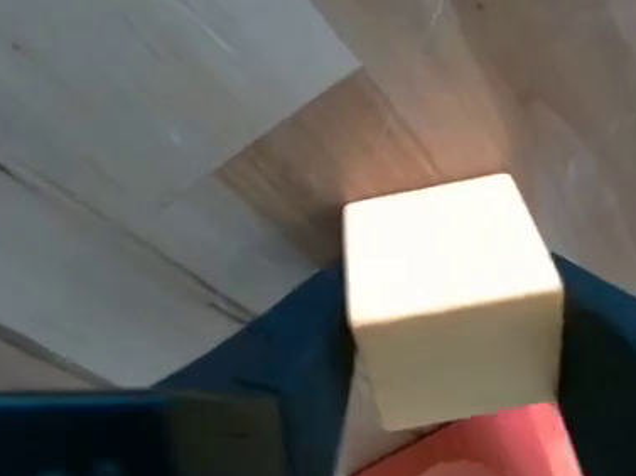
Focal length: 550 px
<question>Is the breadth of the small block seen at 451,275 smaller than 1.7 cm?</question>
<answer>No.</answer>
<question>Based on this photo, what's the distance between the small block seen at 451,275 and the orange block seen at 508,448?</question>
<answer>Approx. 7.7 cm.</answer>
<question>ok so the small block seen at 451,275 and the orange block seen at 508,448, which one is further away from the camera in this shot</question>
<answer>The orange block.</answer>
